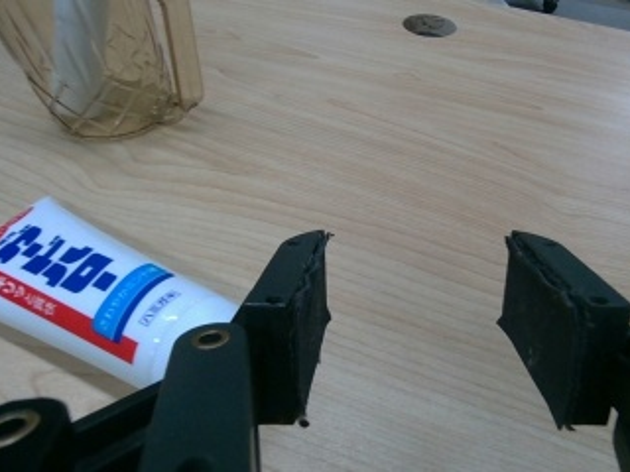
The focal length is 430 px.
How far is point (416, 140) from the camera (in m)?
0.27
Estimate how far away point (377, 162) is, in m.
0.26
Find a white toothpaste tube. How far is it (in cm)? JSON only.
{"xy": [58, 280], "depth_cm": 15.5}
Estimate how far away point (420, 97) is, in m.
0.31
